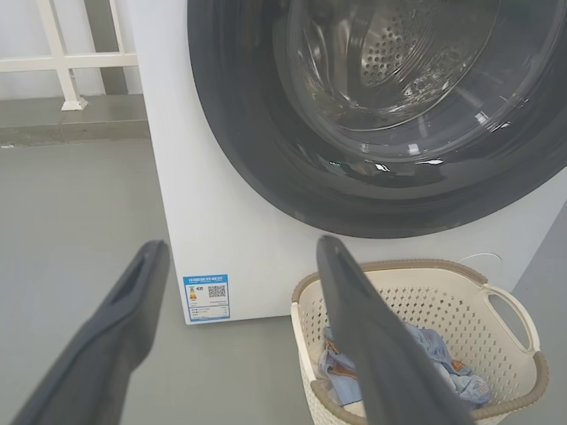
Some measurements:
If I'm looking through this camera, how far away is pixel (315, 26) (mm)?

~410 mm

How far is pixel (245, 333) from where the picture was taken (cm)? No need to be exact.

~62 cm

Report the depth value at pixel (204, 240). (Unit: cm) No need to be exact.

~50 cm

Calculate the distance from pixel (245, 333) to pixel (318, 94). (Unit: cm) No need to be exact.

~39 cm

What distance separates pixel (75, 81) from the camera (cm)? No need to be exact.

~107 cm

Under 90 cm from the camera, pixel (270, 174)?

yes

